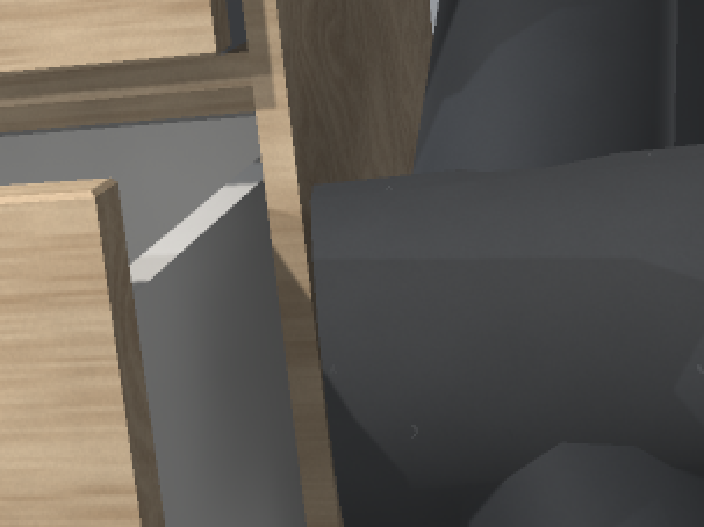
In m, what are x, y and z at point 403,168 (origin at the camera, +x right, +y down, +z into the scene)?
(0.015, -0.028, 0.500)

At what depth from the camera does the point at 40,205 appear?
11.32 inches

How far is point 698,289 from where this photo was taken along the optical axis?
32.7 cm

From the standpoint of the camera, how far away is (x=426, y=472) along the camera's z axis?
1.098 feet

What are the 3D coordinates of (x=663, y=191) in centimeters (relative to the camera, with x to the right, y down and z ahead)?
(6.0, -1.4, 34.0)

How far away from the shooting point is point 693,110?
608mm

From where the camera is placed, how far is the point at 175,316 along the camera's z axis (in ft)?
1.084

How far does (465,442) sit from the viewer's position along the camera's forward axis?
33.2cm

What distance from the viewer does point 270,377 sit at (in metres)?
0.396

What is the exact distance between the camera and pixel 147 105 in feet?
1.938

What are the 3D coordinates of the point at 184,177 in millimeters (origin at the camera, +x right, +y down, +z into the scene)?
(-49, -25, 499)

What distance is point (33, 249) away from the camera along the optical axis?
0.290 metres
